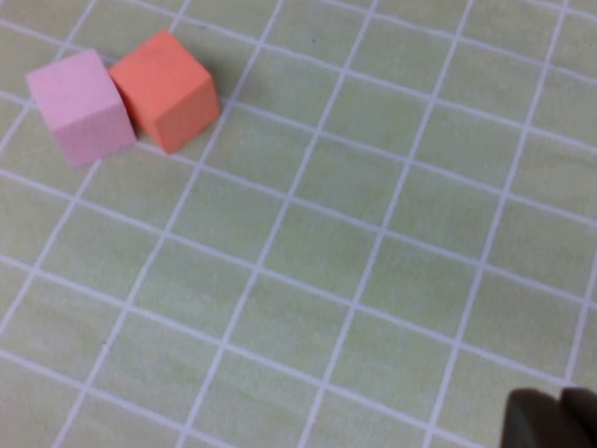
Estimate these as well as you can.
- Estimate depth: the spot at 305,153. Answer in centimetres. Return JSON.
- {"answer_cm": 35.4}
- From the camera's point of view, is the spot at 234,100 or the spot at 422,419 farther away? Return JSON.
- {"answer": "spot at 234,100"}
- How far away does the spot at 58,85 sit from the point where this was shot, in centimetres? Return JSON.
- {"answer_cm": 32.4}
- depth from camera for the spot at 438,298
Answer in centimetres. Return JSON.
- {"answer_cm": 32.4}
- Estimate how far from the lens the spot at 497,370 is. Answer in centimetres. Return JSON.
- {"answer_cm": 31.1}
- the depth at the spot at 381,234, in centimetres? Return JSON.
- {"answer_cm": 33.7}
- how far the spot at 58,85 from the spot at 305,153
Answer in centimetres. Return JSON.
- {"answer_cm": 12.0}
